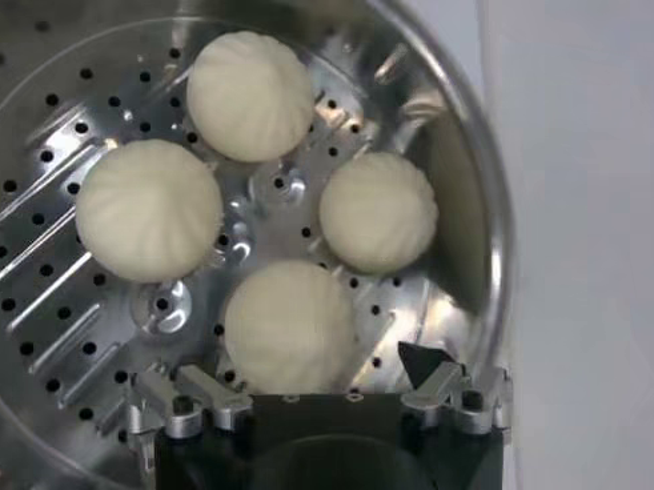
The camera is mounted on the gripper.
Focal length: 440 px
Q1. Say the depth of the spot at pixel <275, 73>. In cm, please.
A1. 23.9 centimeters

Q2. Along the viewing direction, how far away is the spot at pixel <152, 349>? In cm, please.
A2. 23.6 centimeters

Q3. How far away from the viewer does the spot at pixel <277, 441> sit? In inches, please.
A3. 5.4 inches

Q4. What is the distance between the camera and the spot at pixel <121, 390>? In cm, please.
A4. 22.6 centimeters

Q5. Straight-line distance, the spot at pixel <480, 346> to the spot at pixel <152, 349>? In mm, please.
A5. 175 millimeters

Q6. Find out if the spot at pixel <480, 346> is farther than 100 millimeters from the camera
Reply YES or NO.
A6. YES

